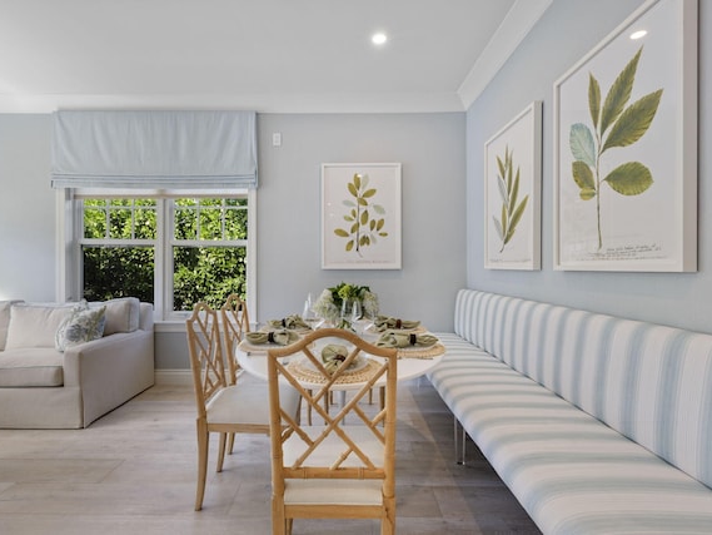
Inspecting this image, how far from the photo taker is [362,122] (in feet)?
12.3

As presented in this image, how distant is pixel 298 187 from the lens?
3.75m

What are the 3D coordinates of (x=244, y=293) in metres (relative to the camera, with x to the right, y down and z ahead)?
(-1.13, 0.26, 3.96)

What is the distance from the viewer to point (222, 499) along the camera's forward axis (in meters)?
1.95

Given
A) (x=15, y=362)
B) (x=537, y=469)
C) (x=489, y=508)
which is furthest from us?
(x=15, y=362)

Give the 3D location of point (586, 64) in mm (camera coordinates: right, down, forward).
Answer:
(1093, -965, 1908)

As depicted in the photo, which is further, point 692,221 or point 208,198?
point 208,198

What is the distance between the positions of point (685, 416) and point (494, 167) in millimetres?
2194

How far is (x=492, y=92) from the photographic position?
315 centimetres

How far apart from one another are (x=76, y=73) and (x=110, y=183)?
946mm

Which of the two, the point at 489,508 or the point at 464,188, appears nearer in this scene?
the point at 489,508

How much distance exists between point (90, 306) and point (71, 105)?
6.31ft

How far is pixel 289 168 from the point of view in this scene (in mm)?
3747

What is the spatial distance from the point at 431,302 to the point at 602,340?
215 centimetres

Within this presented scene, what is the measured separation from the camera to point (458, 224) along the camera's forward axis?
12.4 feet

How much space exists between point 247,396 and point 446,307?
228 cm

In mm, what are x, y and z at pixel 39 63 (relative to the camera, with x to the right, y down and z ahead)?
(-2499, -1609, 3026)

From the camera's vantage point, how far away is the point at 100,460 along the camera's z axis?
232cm

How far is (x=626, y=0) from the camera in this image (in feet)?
5.50

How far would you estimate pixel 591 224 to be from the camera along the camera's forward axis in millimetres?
1879

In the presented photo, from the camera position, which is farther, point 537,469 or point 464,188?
point 464,188

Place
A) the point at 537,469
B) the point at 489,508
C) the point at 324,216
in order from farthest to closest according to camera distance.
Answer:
the point at 324,216 → the point at 489,508 → the point at 537,469

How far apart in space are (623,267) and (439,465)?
1450mm
